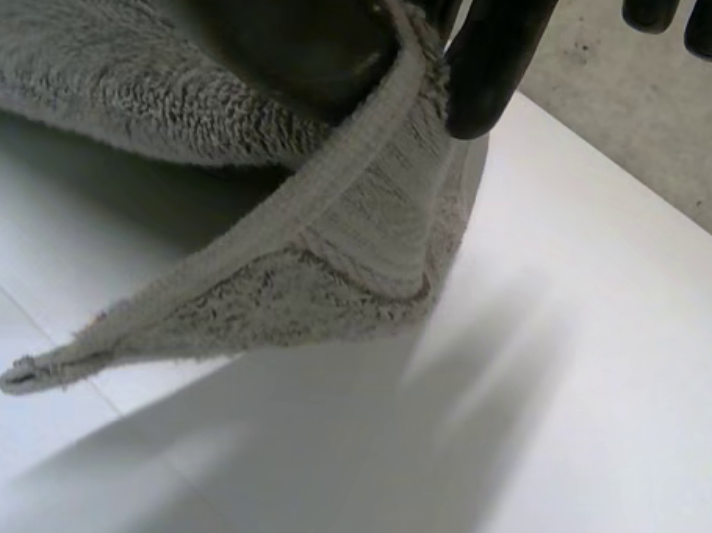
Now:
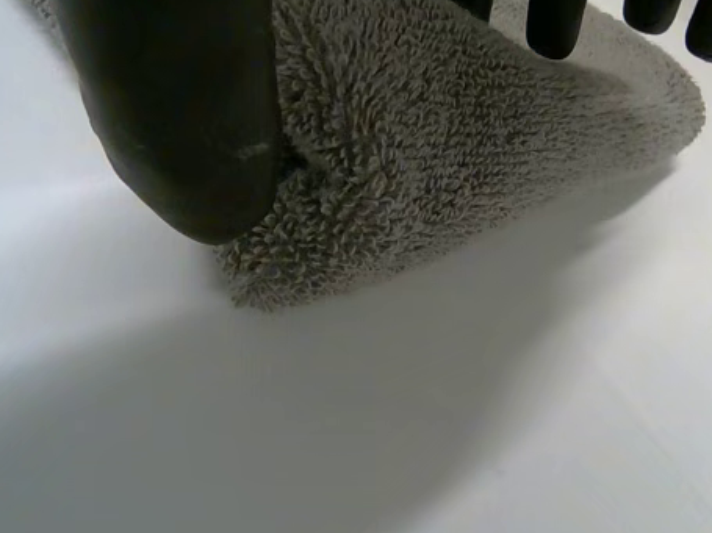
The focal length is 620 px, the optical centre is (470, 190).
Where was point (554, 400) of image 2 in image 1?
[77, 494]
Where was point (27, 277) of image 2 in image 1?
out of view
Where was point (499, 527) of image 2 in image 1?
out of view
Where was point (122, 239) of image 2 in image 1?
out of view
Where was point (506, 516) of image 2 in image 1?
out of view
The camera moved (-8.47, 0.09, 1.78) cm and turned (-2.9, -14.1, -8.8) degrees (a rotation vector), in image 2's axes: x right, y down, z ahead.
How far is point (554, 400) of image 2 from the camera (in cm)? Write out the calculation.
Match in image 1: (77, 494)
Lens distortion: small
With the camera's turn undone = (77, 494) rotated by (2.9, 14.1, 8.8) degrees = (238, 380)
Disparity in x = 238 - 554 = -316 px
Pixels from centre = 238 - 470 = -232 px
Depth = (focal length * move right - pixels from centre * move ahead) / disparity = (620 * (-8.47) - (-232) * 1.78) / (-316) = (-5251.4 - (-412.96)) / (-316) = -4838.44 / (-316) = 15.3 cm
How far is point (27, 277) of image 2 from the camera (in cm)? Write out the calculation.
Match in image 1: out of view, so can't triangulate
Depth ≈ 11.3 cm
